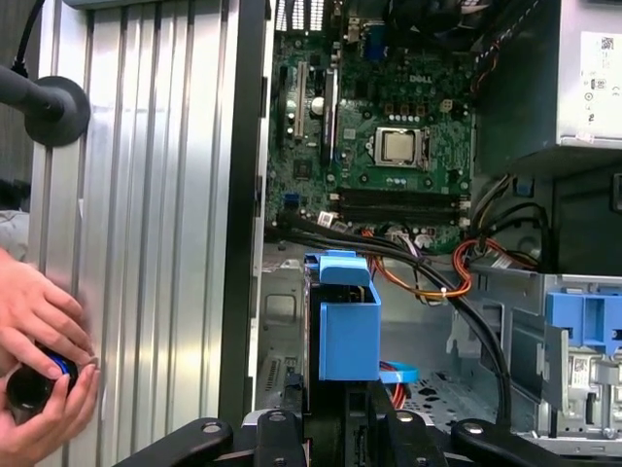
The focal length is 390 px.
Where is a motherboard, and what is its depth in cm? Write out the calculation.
Position in the image: (372, 121)
Edge pixels: (365, 226), (378, 21)
Apparent size = √((378 - 365)² + (226 - 21)²) = 205 px
Physical size ≈ 22.2 cm
Distance = focal length × physical size / apparent size = 390 × 22.2 / 205 = 42.2 cm
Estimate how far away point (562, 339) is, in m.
0.268
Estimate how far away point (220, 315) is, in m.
0.451
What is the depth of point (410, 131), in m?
0.441
